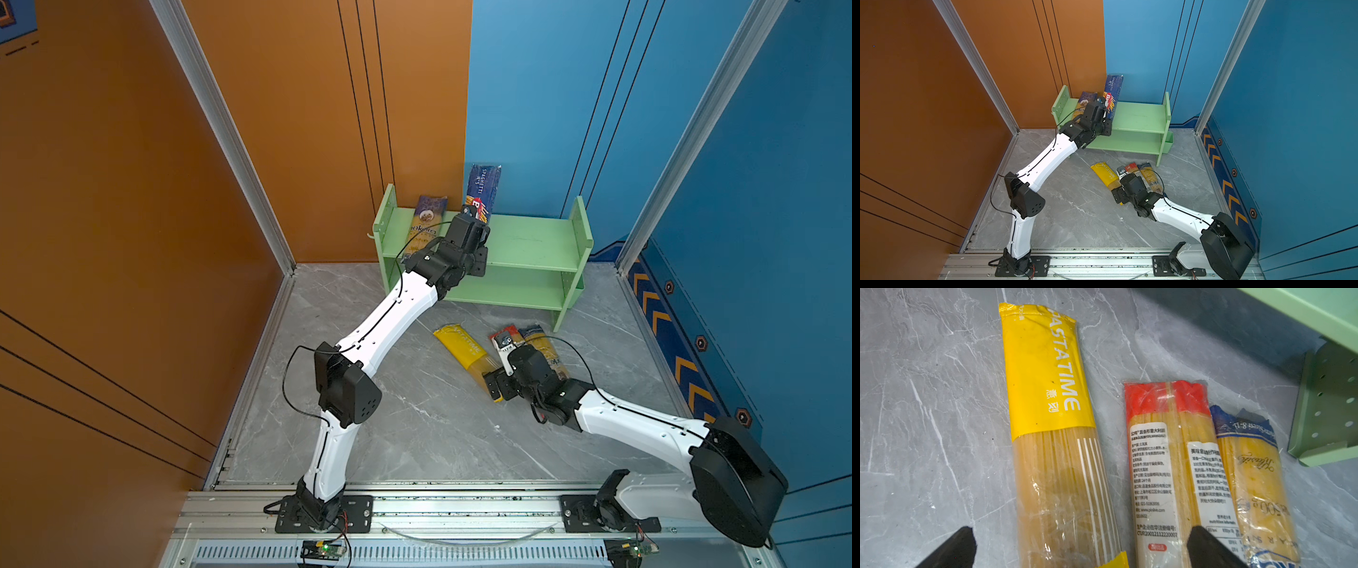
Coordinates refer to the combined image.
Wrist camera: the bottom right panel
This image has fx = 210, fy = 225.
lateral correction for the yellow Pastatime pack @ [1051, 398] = left
